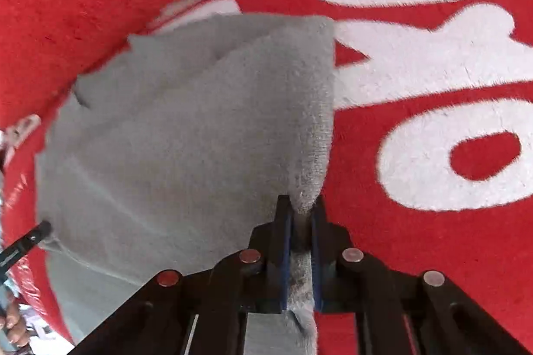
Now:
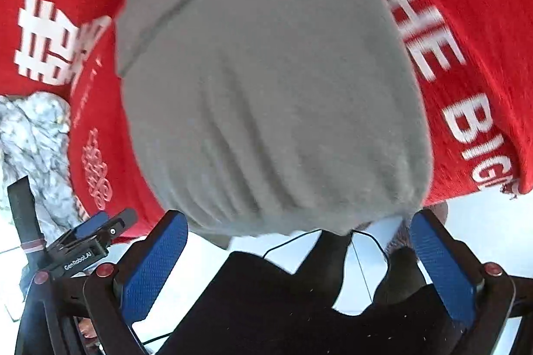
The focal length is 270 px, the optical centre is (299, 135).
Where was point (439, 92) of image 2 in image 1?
out of view
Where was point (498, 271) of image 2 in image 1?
on the gripper
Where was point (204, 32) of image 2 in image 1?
hidden
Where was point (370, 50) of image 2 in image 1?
out of view
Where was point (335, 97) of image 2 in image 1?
out of view
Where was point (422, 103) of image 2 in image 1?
out of view
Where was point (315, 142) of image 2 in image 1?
out of view
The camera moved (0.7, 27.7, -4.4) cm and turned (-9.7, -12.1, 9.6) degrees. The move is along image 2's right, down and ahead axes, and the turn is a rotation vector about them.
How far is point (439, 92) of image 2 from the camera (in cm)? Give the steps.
In image 1: out of view, so can't triangulate
Depth by eye ≈ 17.6 cm
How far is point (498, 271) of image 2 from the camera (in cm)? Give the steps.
In image 1: it moves with the camera, so can't triangulate
Depth by eye ≈ 6.1 cm
